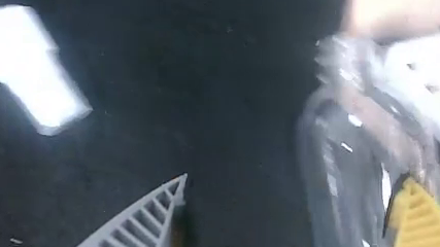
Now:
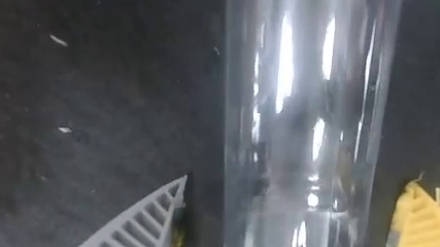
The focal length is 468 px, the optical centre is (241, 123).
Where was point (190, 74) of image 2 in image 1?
out of view
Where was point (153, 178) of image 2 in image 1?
out of view
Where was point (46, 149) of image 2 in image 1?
out of view
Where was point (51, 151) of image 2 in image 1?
out of view
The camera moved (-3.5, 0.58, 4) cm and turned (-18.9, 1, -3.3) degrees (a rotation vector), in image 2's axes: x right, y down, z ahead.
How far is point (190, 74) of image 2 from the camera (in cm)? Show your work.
Same point in image 1: out of view, so can't triangulate
Depth by eye ~ 15.2 cm
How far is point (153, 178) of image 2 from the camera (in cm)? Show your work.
Same point in image 1: out of view, so can't triangulate
Depth by eye ~ 16.2 cm
